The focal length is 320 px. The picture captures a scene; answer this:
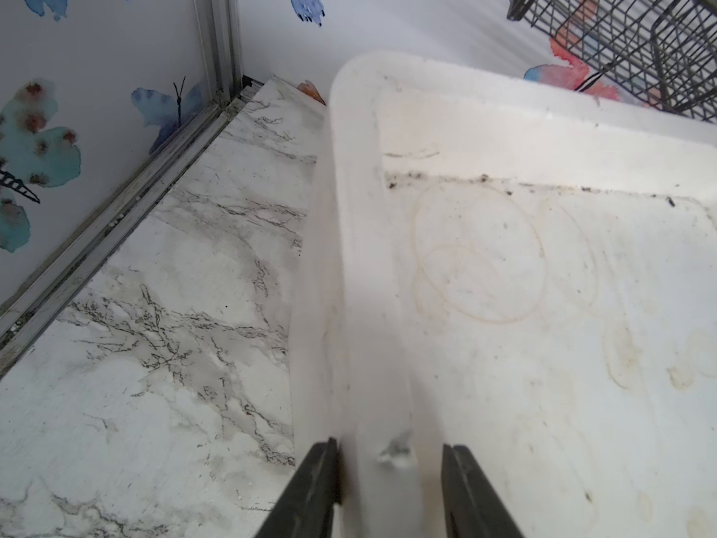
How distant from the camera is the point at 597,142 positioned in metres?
0.14

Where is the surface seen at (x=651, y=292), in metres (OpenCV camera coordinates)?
(0.148, 0.011, 0.149)

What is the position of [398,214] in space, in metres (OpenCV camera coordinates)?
(0.018, -0.021, 0.136)

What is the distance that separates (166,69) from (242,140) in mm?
100

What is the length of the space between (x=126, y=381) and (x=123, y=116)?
0.841ft

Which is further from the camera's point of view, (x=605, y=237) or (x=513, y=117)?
(x=605, y=237)

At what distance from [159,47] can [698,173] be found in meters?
0.48

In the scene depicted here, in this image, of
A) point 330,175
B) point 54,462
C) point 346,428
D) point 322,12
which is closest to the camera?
point 346,428

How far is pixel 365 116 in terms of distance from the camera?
0.354 ft

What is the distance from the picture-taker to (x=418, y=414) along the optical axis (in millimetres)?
113

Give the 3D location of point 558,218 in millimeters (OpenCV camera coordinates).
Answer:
(100, -24, 152)

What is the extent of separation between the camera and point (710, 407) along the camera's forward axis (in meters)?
0.13

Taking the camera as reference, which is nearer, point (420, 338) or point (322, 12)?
point (420, 338)

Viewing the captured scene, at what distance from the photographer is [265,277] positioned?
0.35 meters

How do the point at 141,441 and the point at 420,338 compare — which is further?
the point at 141,441

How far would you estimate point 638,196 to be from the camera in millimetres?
170

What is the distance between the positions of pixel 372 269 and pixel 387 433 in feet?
0.13

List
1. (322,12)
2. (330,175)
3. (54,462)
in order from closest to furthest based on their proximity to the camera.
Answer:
(330,175) < (54,462) < (322,12)

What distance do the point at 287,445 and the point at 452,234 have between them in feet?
0.82

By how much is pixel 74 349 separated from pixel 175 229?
12.6 cm

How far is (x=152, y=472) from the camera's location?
10.58 inches

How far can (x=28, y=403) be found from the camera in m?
0.27

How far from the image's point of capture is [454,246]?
0.446ft
